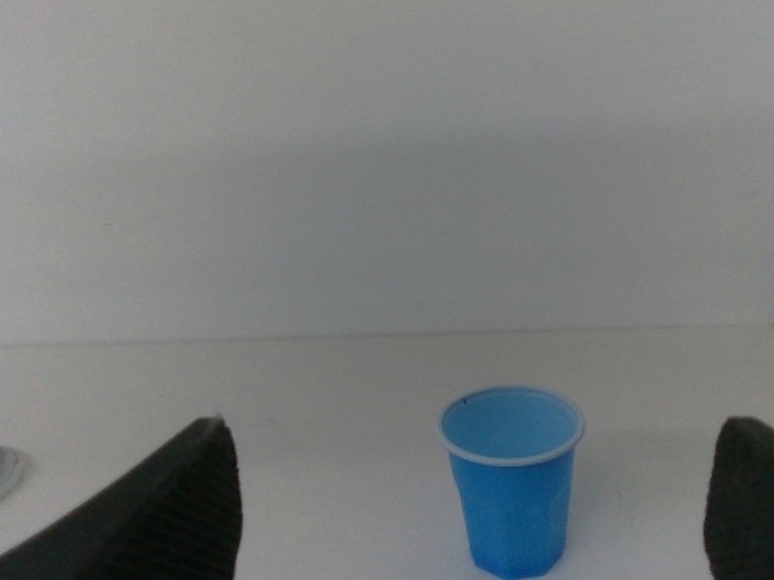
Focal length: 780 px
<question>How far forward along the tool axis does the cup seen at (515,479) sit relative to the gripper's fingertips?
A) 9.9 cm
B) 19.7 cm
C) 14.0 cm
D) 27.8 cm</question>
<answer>B)</answer>
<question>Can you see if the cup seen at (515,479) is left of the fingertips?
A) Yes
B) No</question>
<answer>B)</answer>
